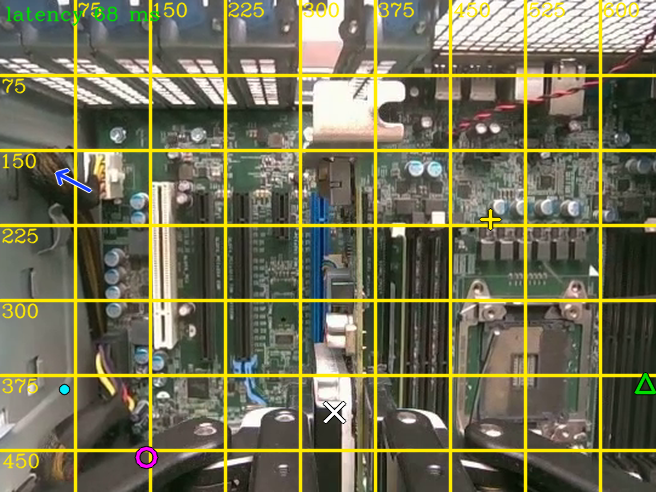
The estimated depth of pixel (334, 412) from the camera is 119 mm.
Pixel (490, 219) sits 263 mm from the camera.
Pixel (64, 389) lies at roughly 221 mm from the camera.
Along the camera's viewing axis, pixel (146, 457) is 88 mm out.
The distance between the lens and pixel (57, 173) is 177 mm.
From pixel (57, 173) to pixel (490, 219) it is 210 mm.
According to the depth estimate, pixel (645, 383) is 279 mm from the camera.
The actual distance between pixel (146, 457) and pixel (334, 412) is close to 47 mm.
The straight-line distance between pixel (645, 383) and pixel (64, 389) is 312 mm.
